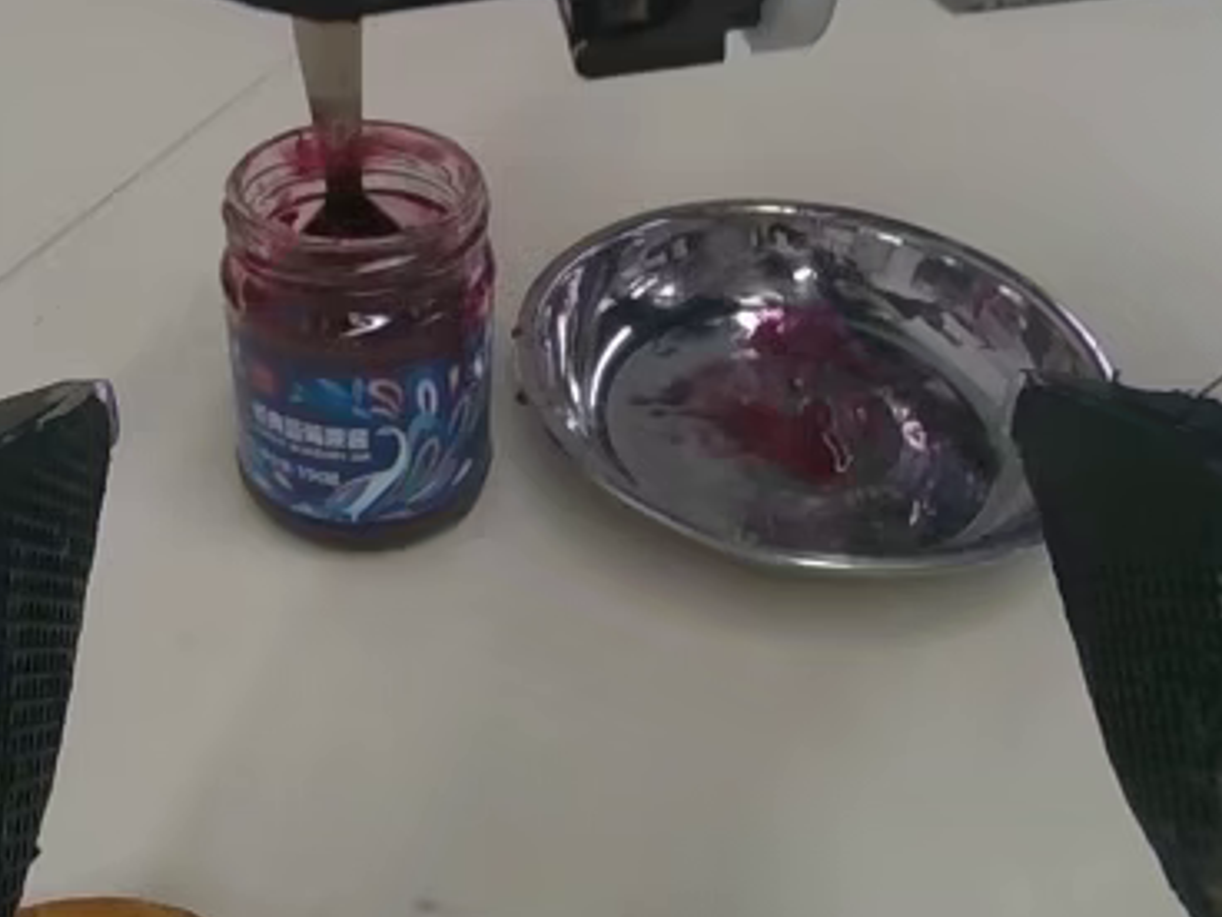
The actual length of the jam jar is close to eighty-five millimetres.
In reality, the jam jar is fifty-two millimetres wide.
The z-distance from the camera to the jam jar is two hundred forty-eight millimetres.
